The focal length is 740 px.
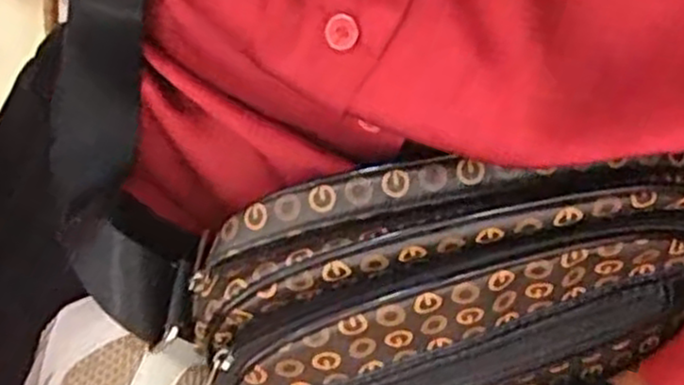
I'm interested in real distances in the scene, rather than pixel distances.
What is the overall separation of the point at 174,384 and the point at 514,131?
20.2 cm

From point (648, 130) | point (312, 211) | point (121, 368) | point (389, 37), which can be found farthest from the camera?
point (121, 368)

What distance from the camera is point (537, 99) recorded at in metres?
0.225

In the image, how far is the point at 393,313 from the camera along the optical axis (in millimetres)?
260

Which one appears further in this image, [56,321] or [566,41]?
[56,321]

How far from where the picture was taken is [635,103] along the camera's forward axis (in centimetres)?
22.2

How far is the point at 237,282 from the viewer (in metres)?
0.277

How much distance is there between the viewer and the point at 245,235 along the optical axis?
294 mm

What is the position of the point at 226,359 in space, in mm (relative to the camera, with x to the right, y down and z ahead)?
(-45, 66, 289)

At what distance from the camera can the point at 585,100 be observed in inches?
8.82

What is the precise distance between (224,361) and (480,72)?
5.86 inches

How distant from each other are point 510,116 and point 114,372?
0.715ft

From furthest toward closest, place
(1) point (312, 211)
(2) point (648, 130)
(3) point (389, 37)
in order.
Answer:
(1) point (312, 211) → (3) point (389, 37) → (2) point (648, 130)

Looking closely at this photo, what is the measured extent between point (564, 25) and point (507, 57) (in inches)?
0.75

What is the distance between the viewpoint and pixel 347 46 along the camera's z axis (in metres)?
0.259

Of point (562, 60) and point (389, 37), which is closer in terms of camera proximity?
point (562, 60)

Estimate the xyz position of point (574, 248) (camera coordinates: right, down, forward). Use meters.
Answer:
(0.083, 0.020, 0.259)

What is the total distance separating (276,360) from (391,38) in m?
0.122

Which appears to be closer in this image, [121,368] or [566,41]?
[566,41]

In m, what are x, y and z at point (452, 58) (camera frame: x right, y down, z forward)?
(0.036, -0.043, 0.239)

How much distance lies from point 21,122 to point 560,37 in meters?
0.320

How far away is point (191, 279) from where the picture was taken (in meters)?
0.304

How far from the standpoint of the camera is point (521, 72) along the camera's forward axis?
0.225 metres
